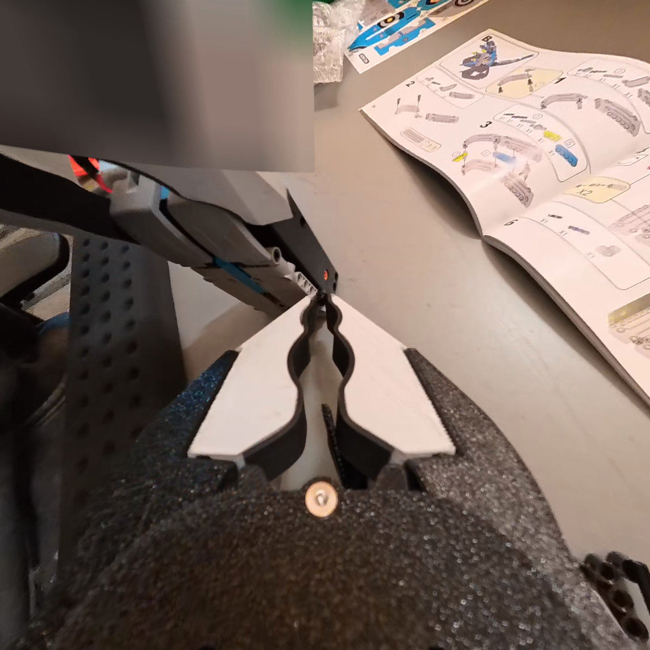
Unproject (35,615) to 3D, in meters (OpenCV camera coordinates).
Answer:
(-0.223, 0.224, 0.210)

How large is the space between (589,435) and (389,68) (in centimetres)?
33.6

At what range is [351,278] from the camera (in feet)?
0.644

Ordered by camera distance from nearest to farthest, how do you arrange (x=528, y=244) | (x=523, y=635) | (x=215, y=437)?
(x=523, y=635), (x=215, y=437), (x=528, y=244)

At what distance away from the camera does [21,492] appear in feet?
0.800

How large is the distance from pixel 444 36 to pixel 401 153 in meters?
0.144

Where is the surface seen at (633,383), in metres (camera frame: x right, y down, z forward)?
(0.143, 0.027, 0.126)

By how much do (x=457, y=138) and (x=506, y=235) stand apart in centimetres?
8.5

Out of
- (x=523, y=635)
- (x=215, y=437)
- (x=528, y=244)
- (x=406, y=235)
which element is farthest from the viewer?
(x=406, y=235)

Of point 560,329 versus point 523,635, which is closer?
point 523,635

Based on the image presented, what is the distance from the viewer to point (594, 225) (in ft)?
0.480

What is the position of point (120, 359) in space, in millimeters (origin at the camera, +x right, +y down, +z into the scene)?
(-155, 26, 206)

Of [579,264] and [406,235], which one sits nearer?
[579,264]

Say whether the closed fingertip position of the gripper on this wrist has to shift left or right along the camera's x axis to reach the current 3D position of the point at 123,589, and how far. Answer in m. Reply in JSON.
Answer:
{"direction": "left", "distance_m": 0.030}

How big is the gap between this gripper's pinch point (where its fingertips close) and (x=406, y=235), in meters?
0.088

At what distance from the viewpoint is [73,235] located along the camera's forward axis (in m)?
0.104

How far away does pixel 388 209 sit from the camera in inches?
8.19

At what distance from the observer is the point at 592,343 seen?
5.50 inches

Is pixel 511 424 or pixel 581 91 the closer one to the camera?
pixel 511 424

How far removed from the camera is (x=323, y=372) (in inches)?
7.00

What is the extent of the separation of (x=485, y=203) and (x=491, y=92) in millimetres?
110

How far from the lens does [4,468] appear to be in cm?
24.0

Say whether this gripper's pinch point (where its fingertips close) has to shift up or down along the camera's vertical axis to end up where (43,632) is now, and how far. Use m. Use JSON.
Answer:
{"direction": "down", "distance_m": 0.060}

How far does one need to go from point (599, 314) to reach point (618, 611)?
12.0 centimetres

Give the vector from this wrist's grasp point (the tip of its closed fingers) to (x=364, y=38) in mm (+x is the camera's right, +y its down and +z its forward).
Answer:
(44, -294, 142)

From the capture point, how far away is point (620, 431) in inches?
4.92

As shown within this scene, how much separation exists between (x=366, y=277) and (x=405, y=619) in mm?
173
